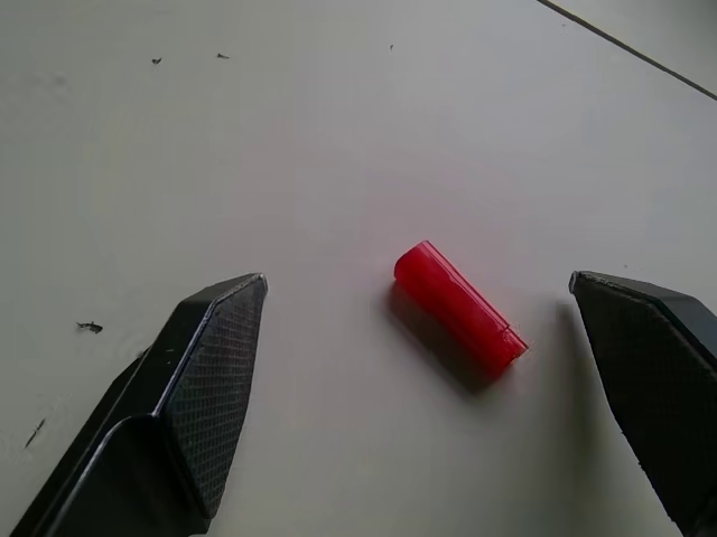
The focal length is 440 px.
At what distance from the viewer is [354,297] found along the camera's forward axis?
10.7 centimetres

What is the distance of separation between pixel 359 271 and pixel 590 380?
60 mm

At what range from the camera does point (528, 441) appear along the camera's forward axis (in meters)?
0.093

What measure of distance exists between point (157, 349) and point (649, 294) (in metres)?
0.079

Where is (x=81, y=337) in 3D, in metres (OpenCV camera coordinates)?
(-0.058, 0.015, 0.094)

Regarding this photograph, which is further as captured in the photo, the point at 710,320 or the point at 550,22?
the point at 550,22

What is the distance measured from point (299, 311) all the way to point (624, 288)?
67 mm

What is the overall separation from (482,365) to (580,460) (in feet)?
0.090

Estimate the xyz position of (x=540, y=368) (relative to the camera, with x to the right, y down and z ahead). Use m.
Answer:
(0.044, 0.023, 0.102)

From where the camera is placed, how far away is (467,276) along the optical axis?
111 mm

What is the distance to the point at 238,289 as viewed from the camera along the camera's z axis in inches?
3.27

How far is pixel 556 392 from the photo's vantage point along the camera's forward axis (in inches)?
3.90

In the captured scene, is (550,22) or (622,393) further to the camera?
(550,22)

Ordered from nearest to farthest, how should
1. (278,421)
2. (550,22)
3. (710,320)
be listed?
(710,320), (278,421), (550,22)

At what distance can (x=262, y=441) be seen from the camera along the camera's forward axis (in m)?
0.089

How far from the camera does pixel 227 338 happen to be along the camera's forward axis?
0.077 m

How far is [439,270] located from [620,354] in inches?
1.52

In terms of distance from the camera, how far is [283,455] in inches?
3.46

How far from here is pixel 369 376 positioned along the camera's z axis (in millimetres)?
98

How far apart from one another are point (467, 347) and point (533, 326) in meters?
0.020

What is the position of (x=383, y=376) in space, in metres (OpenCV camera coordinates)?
(0.007, 0.024, 0.099)

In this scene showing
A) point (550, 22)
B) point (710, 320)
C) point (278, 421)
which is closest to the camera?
point (710, 320)
